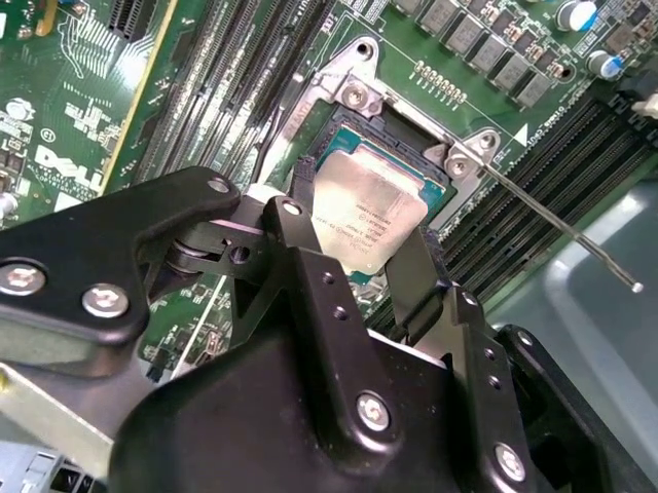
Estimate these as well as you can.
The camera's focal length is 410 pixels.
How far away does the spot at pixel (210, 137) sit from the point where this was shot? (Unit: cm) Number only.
14.8

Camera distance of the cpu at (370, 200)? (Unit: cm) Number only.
14.5

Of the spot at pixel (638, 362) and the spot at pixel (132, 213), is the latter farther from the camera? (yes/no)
no

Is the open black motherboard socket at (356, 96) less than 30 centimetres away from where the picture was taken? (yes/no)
yes

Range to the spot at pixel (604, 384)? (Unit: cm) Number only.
13.9

